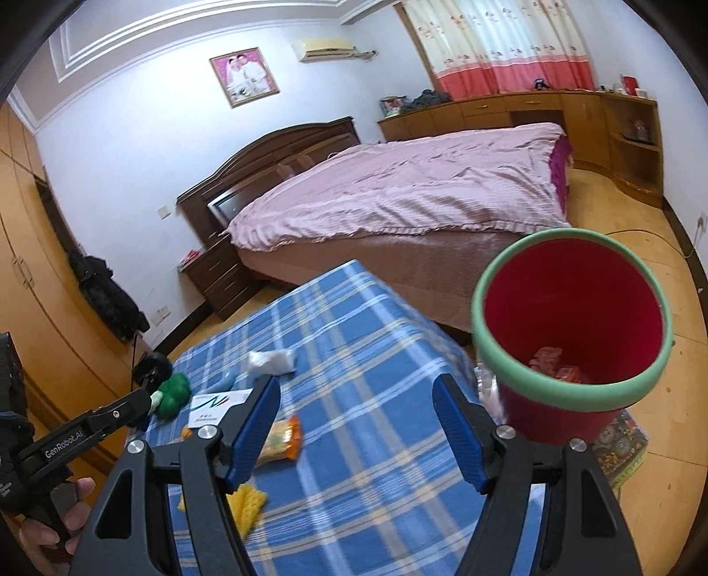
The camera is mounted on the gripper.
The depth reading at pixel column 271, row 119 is 206.5 cm.
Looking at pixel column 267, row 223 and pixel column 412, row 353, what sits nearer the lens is pixel column 412, row 353.
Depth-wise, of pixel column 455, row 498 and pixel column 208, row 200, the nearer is pixel column 455, row 498.
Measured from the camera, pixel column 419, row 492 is 16.7 cm away.
